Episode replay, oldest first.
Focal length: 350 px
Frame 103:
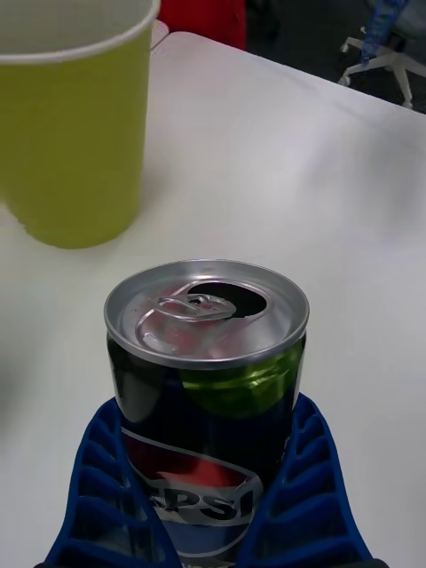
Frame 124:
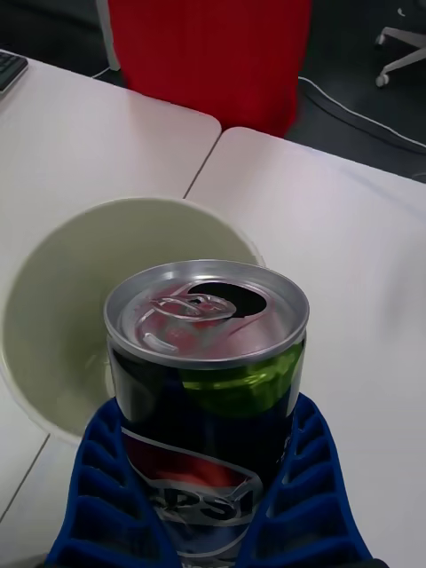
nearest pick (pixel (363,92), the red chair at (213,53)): The red chair at (213,53).
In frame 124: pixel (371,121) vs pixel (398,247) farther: Pixel (371,121).
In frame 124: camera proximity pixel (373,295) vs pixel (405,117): Pixel (373,295).
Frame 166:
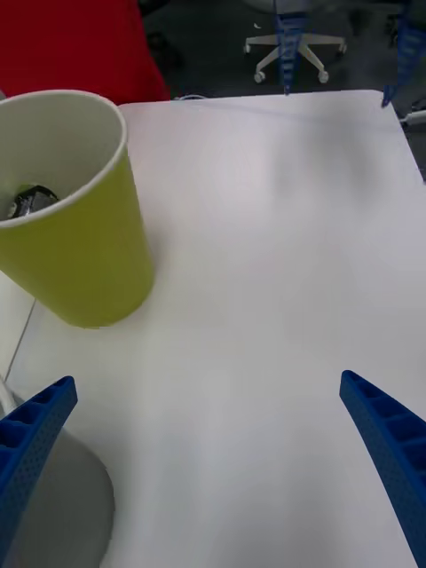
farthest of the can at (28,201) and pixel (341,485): The can at (28,201).
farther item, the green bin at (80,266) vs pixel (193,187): Pixel (193,187).
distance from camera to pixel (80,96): 391mm.
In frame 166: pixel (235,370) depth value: 421mm.
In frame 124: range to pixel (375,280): 538mm.
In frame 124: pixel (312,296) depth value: 521mm.
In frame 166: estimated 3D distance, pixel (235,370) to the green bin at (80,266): 214mm.
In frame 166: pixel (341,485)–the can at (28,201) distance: 480mm.
